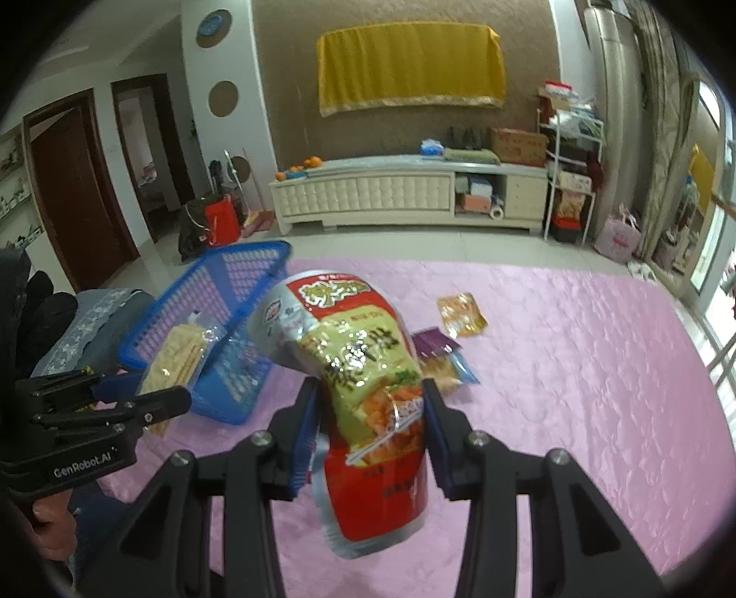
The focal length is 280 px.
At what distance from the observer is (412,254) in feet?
4.698

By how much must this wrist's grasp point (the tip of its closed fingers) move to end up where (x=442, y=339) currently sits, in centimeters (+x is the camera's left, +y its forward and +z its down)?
(-9.5, 23.4, -0.2)

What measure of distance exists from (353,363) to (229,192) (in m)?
2.169

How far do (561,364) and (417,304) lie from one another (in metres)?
0.245

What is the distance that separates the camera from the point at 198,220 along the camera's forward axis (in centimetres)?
164.0

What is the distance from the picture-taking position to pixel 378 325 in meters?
0.115

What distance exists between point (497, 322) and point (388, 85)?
65.73 inches

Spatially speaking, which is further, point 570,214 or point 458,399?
point 570,214

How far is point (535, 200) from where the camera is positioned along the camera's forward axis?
54.24 inches

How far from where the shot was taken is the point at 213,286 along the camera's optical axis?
431 mm

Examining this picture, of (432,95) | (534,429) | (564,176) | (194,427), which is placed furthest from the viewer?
(432,95)

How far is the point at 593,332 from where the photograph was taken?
34.9 centimetres

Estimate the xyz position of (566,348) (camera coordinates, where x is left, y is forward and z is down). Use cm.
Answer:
(-28.9, 33.8, 5.2)

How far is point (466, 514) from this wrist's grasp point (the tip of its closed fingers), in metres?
0.197

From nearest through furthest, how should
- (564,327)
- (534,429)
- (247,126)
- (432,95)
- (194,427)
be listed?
1. (534,429)
2. (194,427)
3. (564,327)
4. (432,95)
5. (247,126)

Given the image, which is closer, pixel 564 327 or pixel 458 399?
pixel 458 399

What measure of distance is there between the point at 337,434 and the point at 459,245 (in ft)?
4.951

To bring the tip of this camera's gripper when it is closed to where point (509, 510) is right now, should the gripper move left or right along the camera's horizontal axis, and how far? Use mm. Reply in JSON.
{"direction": "right", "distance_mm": 31}

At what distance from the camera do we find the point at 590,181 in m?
1.116

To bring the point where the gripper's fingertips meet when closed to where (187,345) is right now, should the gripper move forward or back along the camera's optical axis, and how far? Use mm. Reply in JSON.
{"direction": "forward", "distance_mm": 25}

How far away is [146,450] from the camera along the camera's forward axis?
10.54 inches

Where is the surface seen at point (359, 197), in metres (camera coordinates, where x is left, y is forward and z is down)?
(0.060, 1.582, -0.692)

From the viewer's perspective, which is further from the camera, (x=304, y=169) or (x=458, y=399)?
(x=304, y=169)

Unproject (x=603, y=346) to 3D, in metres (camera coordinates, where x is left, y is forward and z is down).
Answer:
(-0.365, 0.325, 0.052)

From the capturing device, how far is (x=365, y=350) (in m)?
0.104

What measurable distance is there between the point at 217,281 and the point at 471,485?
48.4 cm

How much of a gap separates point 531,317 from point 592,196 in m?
1.503
